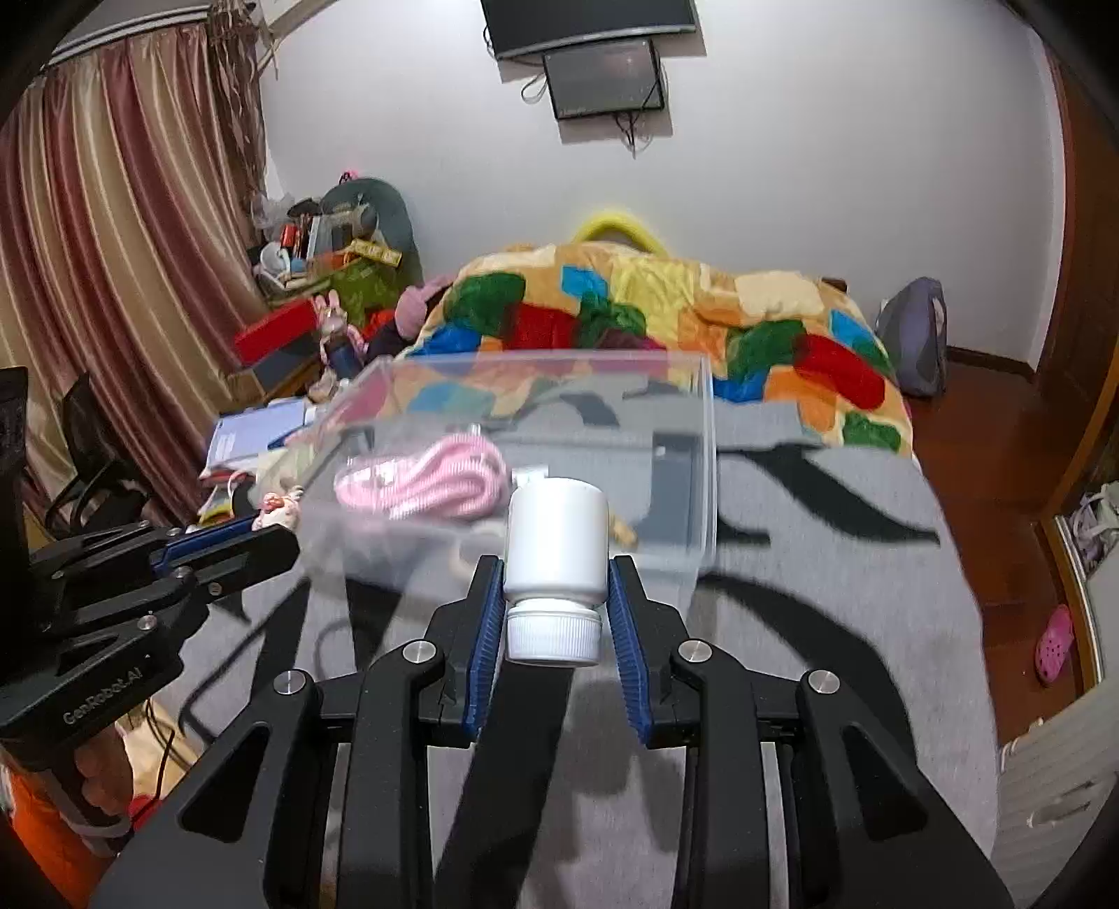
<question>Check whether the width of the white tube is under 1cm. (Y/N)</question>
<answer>N.</answer>
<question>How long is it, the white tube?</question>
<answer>Somewhere around 4.9cm.</answer>
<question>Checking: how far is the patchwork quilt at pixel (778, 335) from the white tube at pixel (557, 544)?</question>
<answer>68.1cm</answer>
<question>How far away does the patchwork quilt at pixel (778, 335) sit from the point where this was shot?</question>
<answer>About 62.2cm from the camera.</answer>
